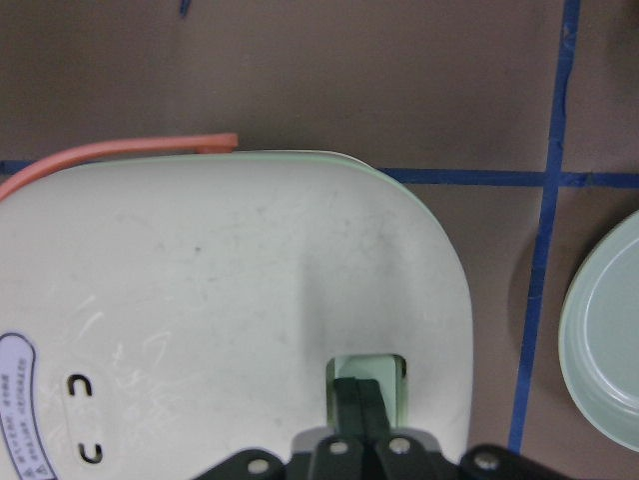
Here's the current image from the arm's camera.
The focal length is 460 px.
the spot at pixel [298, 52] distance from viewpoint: 30.3 centimeters
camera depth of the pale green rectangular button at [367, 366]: 14.9 centimeters
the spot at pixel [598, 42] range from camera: 29.5 centimeters
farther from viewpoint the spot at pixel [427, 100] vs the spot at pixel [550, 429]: The spot at pixel [550, 429]
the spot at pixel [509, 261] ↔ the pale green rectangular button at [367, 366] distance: 21.7 centimeters
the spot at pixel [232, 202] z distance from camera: 14.3 centimeters
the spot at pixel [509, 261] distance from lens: 33.0 centimeters
